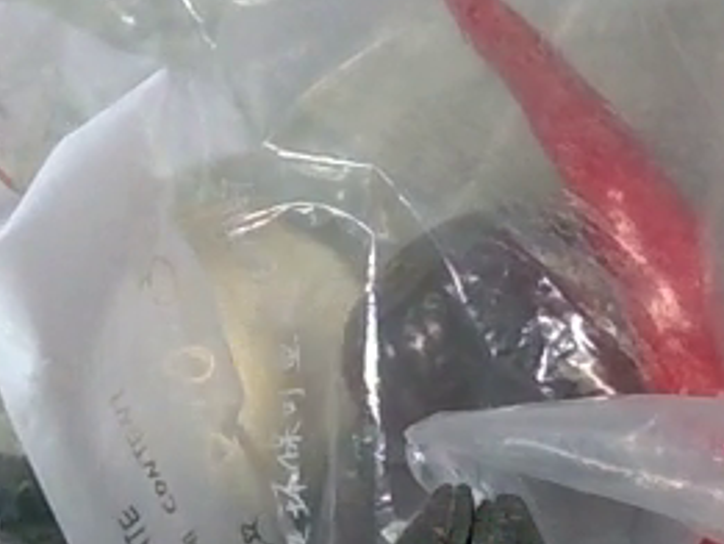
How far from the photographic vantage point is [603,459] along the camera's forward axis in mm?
178

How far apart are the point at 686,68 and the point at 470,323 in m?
0.07

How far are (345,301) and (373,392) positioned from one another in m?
0.02

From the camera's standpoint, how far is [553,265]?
0.672 ft

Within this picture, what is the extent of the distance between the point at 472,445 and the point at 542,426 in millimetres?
12

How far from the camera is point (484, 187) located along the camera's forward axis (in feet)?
0.73

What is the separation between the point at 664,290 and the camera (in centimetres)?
19.8

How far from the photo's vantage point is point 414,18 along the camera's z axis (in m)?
0.25

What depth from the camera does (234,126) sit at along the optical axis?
0.834 feet

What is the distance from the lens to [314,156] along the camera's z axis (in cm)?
24.4

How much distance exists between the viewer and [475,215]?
219mm

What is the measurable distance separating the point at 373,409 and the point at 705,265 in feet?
0.23

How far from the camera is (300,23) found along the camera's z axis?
264 millimetres

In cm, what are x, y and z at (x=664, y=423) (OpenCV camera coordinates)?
(5.2, 2.6, 18.2)

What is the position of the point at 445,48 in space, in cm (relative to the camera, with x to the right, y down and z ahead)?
(1.9, -4.8, 24.2)

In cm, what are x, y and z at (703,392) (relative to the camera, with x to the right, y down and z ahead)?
(6.1, 2.2, 19.0)
